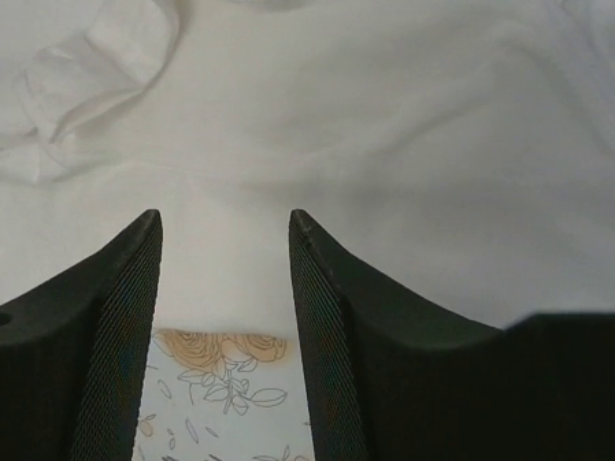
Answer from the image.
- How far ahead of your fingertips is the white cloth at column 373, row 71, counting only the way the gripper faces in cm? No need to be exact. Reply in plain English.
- The white cloth at column 373, row 71 is 6 cm ahead.
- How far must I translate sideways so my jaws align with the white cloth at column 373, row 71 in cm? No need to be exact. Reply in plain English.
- From here, 5 cm to the right.
